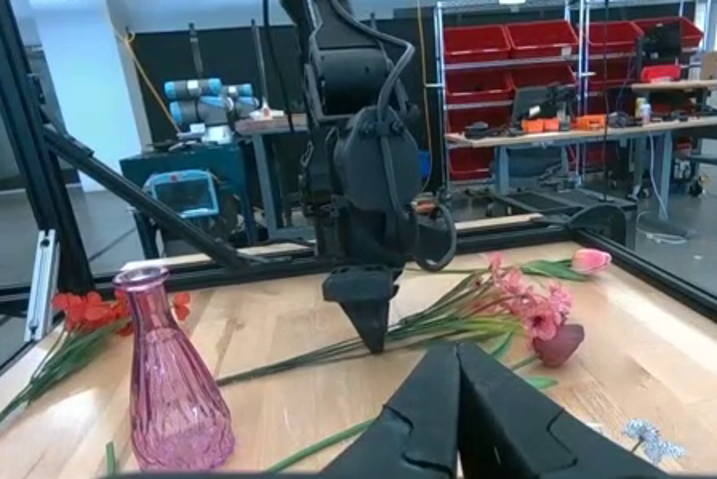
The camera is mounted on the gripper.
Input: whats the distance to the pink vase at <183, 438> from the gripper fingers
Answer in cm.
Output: 32.7
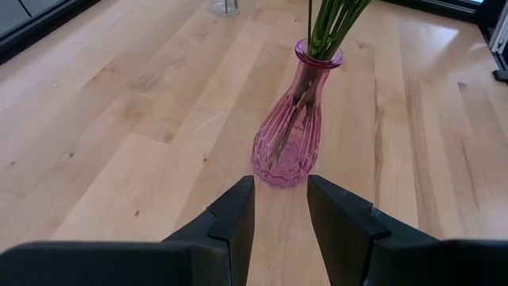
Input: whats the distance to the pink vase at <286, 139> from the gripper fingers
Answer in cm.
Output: 12.9
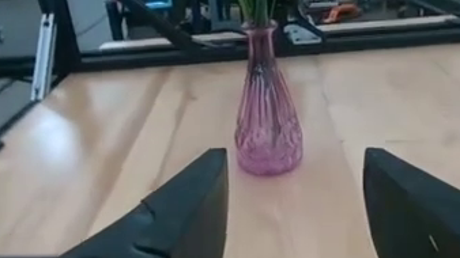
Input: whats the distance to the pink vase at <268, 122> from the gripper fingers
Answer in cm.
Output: 31.7
